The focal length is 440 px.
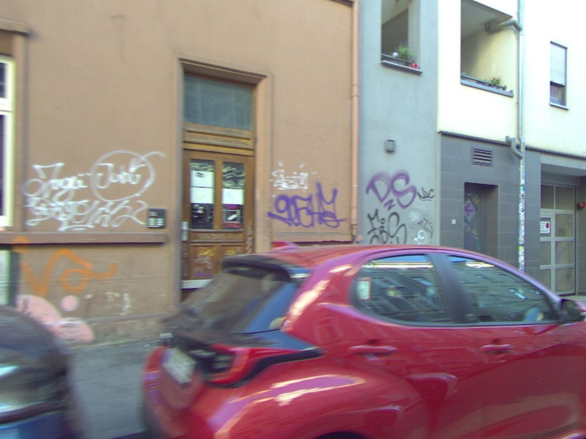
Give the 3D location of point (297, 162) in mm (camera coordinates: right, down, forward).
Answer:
(82, -840, 6745)

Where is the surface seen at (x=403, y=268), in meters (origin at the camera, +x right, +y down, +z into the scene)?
(0.69, 0.29, 2.70)

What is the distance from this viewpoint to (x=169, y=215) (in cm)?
584

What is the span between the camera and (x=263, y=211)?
6442 mm

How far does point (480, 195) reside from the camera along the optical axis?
29.9ft

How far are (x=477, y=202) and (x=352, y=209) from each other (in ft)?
11.6

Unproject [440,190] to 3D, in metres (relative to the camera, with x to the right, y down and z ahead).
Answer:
(2.77, -0.54, 8.16)

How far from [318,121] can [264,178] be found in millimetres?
1307

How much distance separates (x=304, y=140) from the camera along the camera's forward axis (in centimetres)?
678

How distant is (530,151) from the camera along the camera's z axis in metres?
9.50

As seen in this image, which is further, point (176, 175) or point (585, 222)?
point (585, 222)

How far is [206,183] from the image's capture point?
6.29m

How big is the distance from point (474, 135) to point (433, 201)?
1622mm

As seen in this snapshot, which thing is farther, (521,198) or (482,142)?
(521,198)

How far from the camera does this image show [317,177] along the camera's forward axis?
690 centimetres

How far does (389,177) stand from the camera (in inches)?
304

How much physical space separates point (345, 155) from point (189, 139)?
2476 mm

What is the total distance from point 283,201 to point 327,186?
0.80m

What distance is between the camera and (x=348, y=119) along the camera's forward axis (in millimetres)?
7164

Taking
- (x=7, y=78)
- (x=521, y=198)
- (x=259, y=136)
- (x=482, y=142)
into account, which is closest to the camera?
(x=7, y=78)

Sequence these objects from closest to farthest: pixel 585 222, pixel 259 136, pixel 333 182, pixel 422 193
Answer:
1. pixel 259 136
2. pixel 333 182
3. pixel 422 193
4. pixel 585 222

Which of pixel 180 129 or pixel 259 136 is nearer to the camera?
pixel 180 129

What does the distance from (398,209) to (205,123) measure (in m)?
3.66
